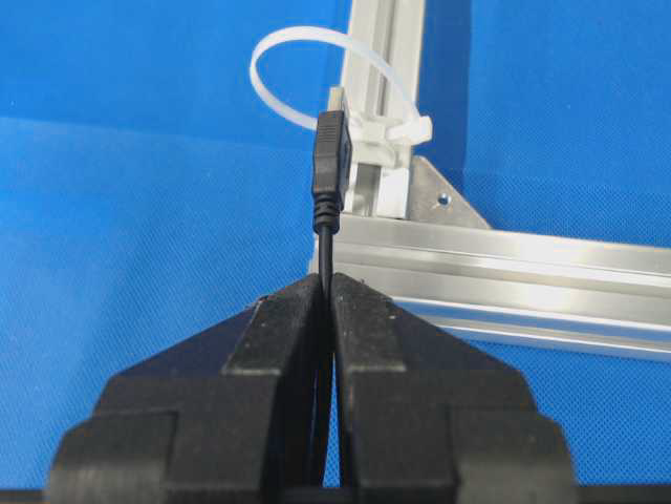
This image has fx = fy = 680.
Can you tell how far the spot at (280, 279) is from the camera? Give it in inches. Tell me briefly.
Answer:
In camera coordinates, the spot at (280, 279) has a depth of 9.9 in.
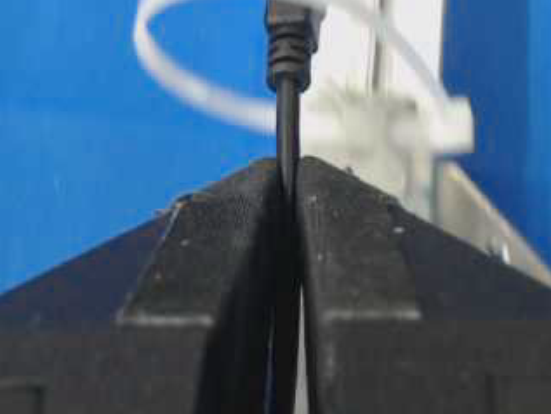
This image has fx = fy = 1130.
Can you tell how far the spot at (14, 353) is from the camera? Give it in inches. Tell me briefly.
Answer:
In camera coordinates, the spot at (14, 353) has a depth of 3.0 in.
